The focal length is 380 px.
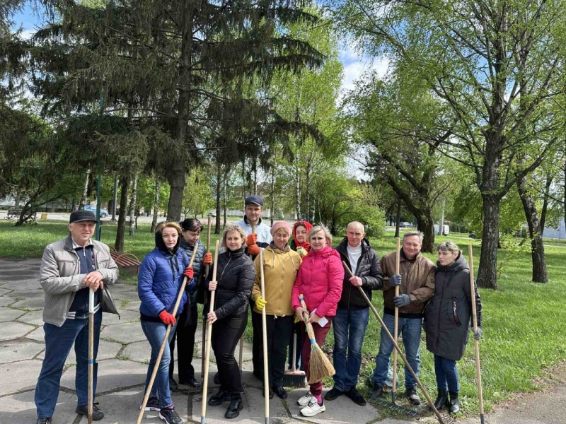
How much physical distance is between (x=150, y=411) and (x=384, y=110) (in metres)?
10.8

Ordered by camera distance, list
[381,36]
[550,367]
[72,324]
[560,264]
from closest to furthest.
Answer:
[72,324]
[550,367]
[381,36]
[560,264]

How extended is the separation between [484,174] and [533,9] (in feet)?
14.3

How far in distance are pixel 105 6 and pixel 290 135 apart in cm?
490

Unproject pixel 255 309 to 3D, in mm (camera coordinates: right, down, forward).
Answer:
(-293, 1048, 4062)

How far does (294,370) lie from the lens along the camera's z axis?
14.2ft

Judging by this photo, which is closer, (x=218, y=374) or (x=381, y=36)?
(x=218, y=374)

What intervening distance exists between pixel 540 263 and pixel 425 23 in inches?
358

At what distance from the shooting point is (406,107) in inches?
456

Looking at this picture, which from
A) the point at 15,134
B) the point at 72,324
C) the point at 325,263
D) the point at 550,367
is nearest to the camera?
the point at 72,324

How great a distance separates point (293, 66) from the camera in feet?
29.4

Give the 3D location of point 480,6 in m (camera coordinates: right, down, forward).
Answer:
(5.19, -5.43, 9.92)

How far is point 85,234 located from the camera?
10.5 feet

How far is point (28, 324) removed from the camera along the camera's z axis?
5773 millimetres

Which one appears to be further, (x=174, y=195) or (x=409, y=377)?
(x=174, y=195)

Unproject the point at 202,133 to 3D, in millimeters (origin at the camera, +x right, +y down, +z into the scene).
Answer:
(-2378, -2315, 11164)

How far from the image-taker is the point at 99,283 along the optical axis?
3135 millimetres

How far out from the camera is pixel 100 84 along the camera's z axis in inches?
277

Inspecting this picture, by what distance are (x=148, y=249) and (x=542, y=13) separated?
48.0ft

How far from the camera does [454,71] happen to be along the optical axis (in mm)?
10102

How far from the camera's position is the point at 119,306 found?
708 cm

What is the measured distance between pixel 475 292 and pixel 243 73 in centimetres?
707

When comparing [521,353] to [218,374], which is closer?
[218,374]
